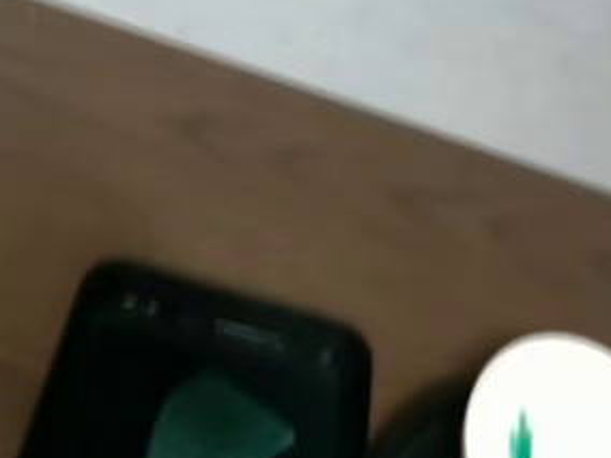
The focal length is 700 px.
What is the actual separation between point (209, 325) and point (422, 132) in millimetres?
323

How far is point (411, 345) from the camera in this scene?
513 mm

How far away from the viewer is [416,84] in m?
0.649

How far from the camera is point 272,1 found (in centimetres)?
60.4

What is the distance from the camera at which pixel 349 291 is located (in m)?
0.527

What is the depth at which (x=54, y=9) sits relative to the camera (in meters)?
0.620

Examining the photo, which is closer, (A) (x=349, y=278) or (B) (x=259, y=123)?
(A) (x=349, y=278)

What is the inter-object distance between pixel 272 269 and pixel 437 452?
0.570ft

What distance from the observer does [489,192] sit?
655 millimetres

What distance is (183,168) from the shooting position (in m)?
0.551

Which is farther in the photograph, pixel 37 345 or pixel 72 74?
pixel 72 74

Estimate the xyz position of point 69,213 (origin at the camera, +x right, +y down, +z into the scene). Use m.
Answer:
(-0.165, -0.010, 0.490)

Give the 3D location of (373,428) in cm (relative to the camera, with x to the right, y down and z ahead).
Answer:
(4.5, 13.3, 45.8)

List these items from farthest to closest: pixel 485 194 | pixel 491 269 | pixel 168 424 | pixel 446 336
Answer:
1. pixel 485 194
2. pixel 491 269
3. pixel 446 336
4. pixel 168 424

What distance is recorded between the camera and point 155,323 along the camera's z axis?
17.63 inches

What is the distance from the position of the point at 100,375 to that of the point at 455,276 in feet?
0.973

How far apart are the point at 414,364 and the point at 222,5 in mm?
343

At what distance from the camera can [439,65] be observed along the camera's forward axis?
633 millimetres

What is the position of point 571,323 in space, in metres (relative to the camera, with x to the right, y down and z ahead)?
(0.222, 0.080, 0.581)

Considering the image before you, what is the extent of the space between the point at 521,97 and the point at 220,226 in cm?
31.2

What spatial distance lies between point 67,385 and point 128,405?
0.121 feet

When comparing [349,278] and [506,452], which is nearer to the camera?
[506,452]

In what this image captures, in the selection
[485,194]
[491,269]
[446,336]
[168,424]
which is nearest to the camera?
[168,424]
